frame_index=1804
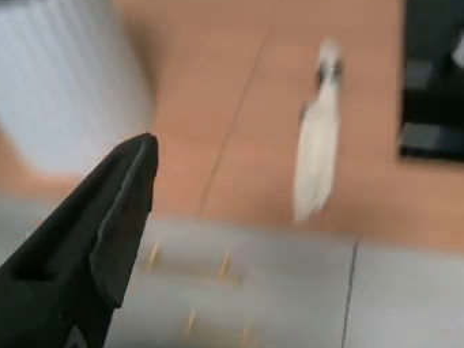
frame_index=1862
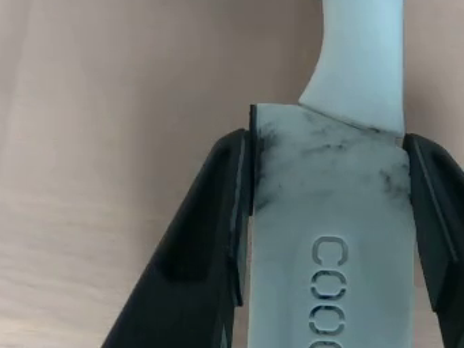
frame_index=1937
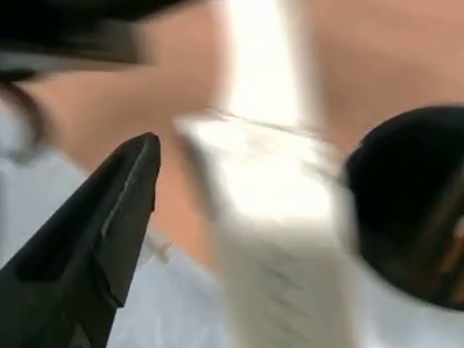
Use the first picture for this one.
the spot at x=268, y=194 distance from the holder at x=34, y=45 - 24.5 centimetres
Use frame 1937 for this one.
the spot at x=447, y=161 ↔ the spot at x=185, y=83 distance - 56.3 centimetres
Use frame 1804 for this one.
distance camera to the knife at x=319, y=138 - 47.8 centimetres
